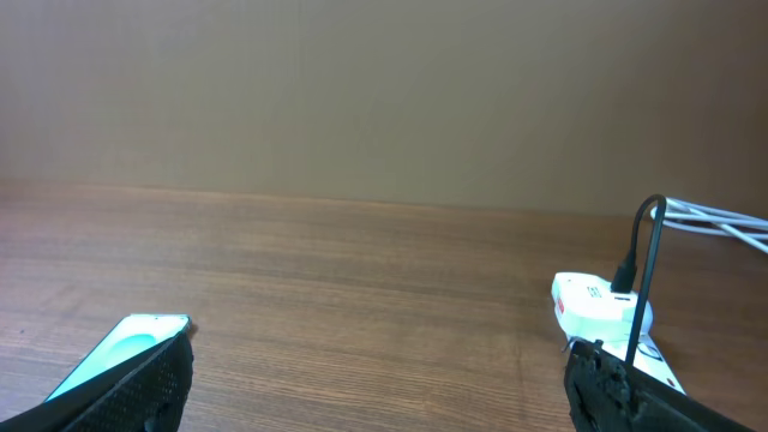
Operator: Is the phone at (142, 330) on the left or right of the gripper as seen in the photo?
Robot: left
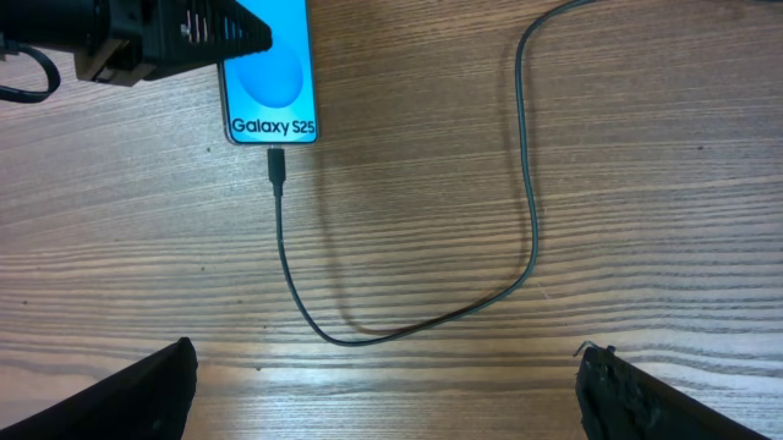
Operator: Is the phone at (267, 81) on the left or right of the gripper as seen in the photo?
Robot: left
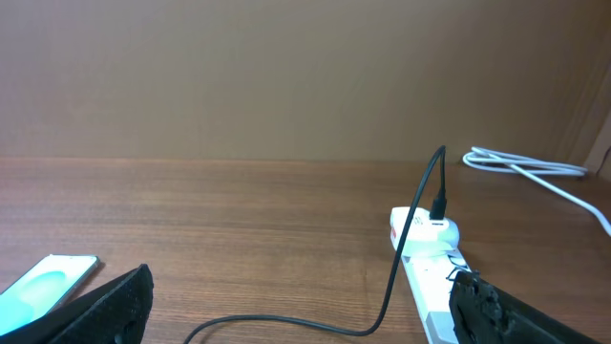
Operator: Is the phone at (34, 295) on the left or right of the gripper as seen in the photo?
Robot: left
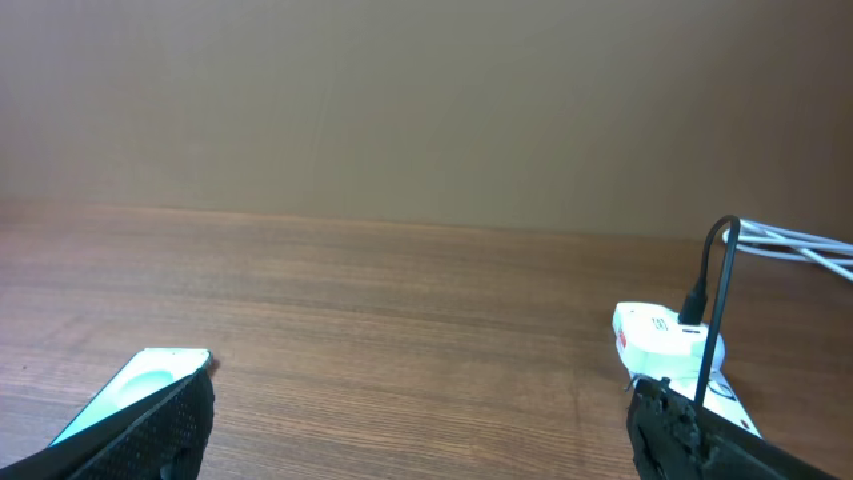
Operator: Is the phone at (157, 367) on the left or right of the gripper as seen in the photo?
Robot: left
